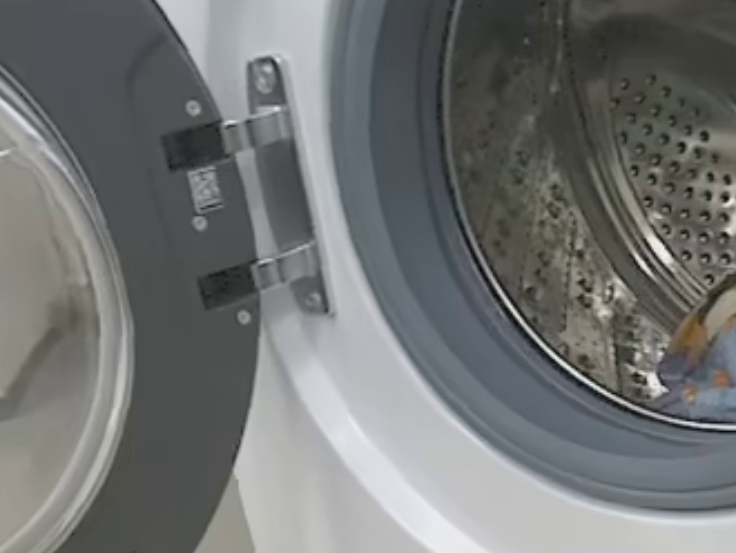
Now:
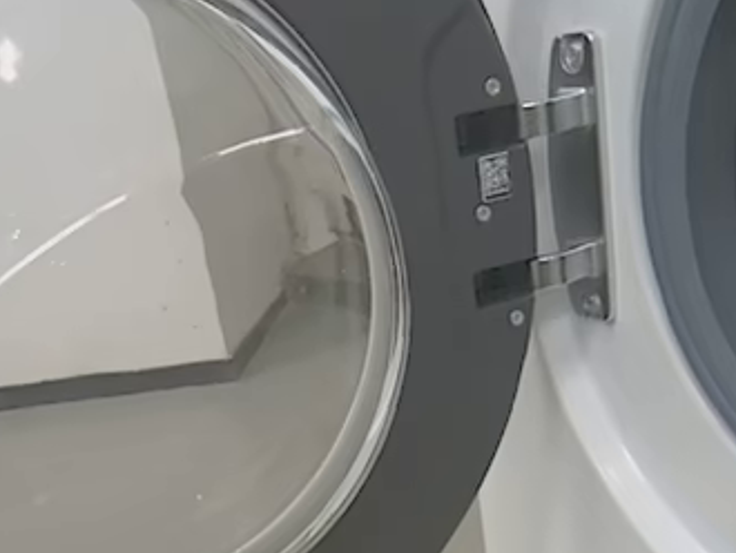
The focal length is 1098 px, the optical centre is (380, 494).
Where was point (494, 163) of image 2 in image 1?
[203, 177]
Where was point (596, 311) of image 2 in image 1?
[318, 306]
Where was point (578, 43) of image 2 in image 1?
[268, 65]
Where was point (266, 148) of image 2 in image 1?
out of view
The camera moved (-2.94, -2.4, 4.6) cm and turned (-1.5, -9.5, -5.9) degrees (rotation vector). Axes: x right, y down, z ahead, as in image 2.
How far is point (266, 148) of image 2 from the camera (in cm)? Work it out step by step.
Match in image 1: out of view, so can't triangulate
Estimated depth ~ 41.9 cm
